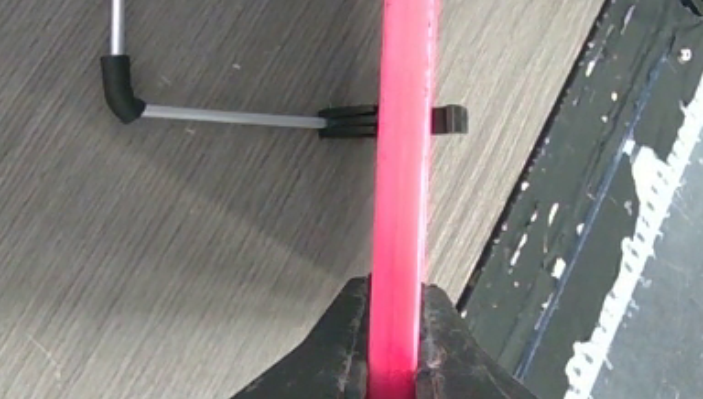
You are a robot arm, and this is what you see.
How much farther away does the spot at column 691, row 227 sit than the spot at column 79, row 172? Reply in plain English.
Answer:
The spot at column 691, row 227 sits 23.5 centimeters further back.
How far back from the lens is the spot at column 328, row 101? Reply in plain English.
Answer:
Estimated at 36.7 centimeters.
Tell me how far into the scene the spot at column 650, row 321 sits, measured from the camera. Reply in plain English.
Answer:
About 52.3 centimeters.
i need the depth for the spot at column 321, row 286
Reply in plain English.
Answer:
Its depth is about 37.2 centimeters.
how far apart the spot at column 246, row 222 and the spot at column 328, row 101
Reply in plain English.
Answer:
Approximately 6.8 centimeters.
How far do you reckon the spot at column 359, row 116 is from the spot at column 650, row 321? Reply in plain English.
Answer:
About 27.9 centimeters.
